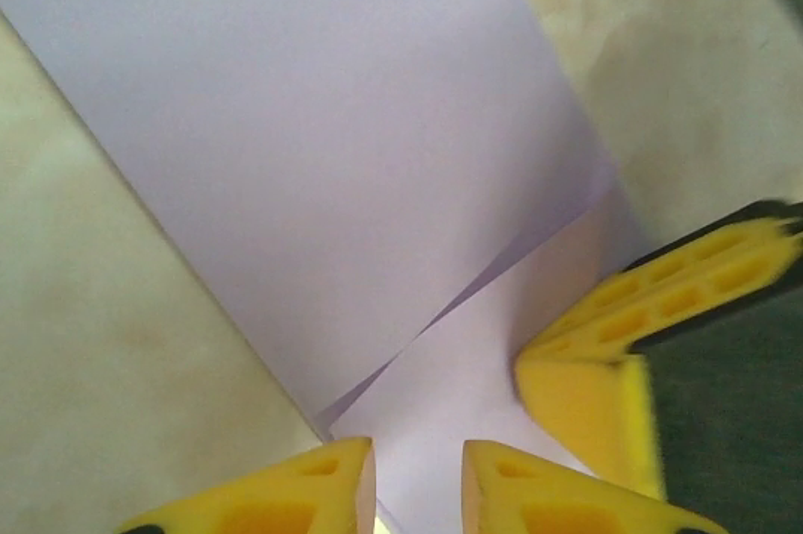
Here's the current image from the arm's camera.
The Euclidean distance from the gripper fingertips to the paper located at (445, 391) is 0.038 metres.
